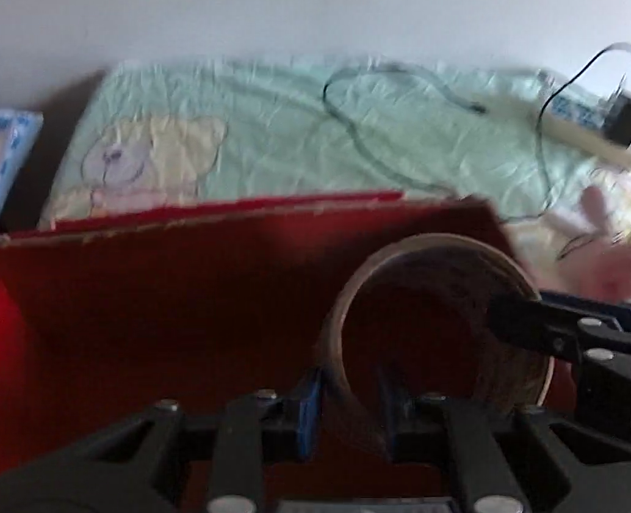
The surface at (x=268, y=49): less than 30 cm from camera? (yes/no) No
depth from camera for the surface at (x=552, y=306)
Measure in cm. The camera is 13.1 cm from the surface at (x=552, y=306).
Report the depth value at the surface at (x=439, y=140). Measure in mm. 493 mm.
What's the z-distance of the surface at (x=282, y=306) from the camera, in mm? Estimated at 291 mm.
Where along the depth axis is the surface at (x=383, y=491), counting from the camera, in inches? About 10.0 in from the camera.
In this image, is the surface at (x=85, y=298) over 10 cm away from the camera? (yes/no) Yes
